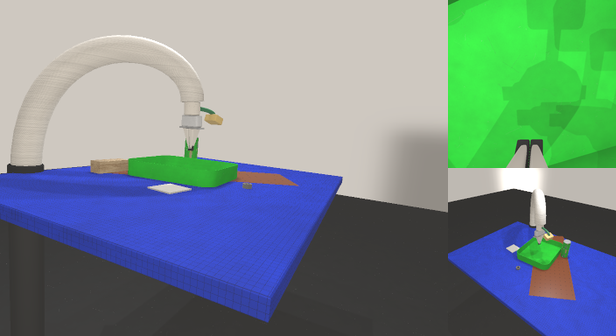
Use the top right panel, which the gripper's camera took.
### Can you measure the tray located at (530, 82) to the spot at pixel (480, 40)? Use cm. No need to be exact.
8 centimeters.

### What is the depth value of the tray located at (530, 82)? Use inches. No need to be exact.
8 inches.

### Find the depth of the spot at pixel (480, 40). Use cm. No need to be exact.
18 centimeters.

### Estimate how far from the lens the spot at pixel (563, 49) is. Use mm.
179 millimeters.

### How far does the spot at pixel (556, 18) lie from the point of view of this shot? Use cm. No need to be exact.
17 centimeters.

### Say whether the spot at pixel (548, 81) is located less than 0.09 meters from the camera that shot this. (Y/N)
N.

